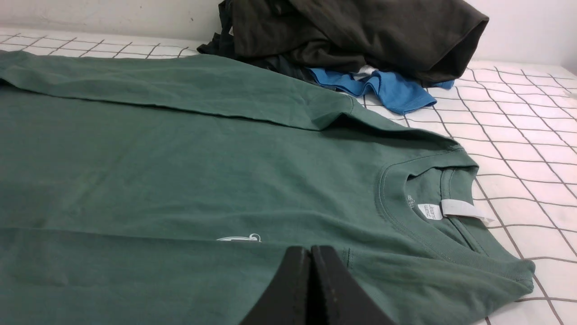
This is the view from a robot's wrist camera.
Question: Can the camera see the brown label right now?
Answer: no

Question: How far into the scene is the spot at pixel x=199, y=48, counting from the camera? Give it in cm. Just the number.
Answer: 67.6

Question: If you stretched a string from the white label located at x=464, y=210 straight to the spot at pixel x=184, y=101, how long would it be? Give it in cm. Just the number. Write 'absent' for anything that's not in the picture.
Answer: 33.7

